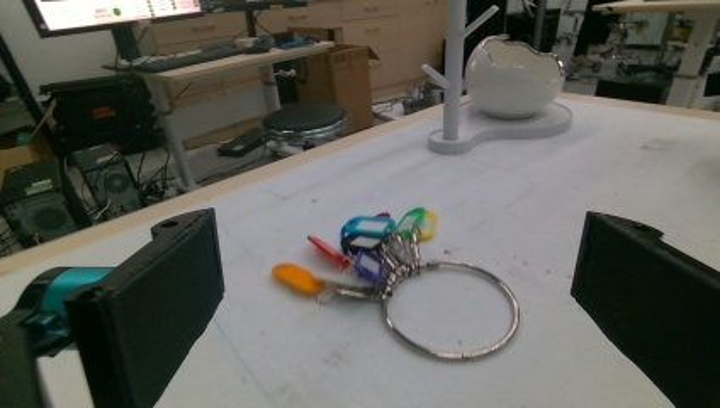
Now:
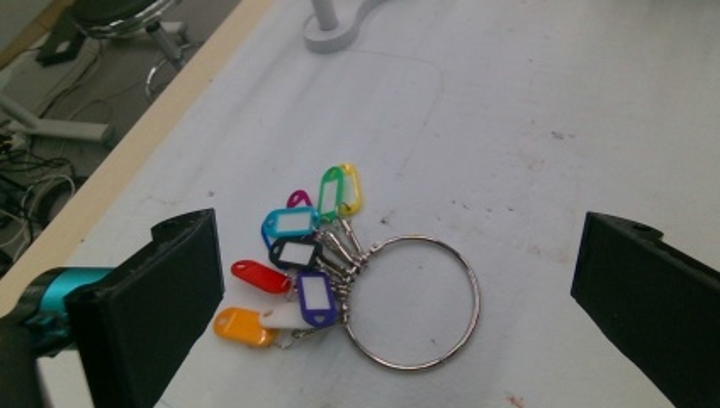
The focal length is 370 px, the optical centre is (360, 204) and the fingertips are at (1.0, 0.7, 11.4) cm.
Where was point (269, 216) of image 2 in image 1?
[354, 219]
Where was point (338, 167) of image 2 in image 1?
[423, 208]
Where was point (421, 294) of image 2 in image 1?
[462, 306]
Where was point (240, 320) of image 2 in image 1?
[295, 272]
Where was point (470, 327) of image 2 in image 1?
[499, 342]
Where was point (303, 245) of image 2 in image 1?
[373, 238]
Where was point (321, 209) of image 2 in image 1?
[398, 227]
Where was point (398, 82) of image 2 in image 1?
[493, 180]
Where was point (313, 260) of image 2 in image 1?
[377, 246]
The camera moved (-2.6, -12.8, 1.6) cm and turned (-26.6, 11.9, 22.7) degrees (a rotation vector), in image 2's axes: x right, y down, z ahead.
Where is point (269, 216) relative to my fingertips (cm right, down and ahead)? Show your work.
In image 1: (354, 219)
Lens distortion: small
With the camera's turn undone = (354, 219) rotated by (26.6, -11.9, -22.7) degrees = (242, 58)
Parallax in y = 58 − 216 = -158 px
Pixels from centre = 58 − 204 = -146 px
Depth = (focal length × move down − pixels from centre × move ahead) ÷ parallax = (370 × (-12.8) − (-146) × 1.6) ÷ (-158) = (-4736 − (-233.6)) ÷ (-158) = -4502.4 ÷ (-158) = 28.5 cm
Right of the camera = (x − centre x) × depth ÷ focal length = (269 − 360) × 28.5 ÷ 370 = -7.0 cm
Down from the camera = (y − centre y) × depth ÷ focal length = (216 − 204) × 28.5 ÷ 370 = 0.9 cm
From the fingertips = (right, down, depth) − fingertips = (-7.0, 0.9, 28.5) − (1.0, 0.7, 11.4) = (-8.0, 0.2, 17.1) cm
Between the fingers? no
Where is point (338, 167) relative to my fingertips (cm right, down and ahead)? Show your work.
In image 1: (423, 208)
Lens distortion: small
With the camera's turn undone = (423, 208) rotated by (26.6, -11.9, -22.7) degrees = (308, 17)
Parallax in y = 17 − 167 = -150 px
Pixels from centre = 17 − 204 = -187 px
Depth = (focal length × move down − pixels from centre × move ahead) ÷ parallax = (370 × (-12.8) − (-187) × 1.6) ÷ (-150) = (-4736 − (-299.2)) ÷ (-150) = -4436.8 ÷ (-150) = 29.6 cm
Right of the camera = (x − centre x) × depth ÷ focal length = (338 − 360) × 29.6 ÷ 370 = -1.8 cm
Down from the camera = (y − centre y) × depth ÷ focal length = (167 − 204) × 29.6 ÷ 370 = -3.0 cm
From the fingertips = (right, down, depth) − fingertips = (-1.8, -3.0, 29.6) − (1.0, 0.7, 11.4) = (-2.8, -3.7, 18.2) cm
Between the fingers? no
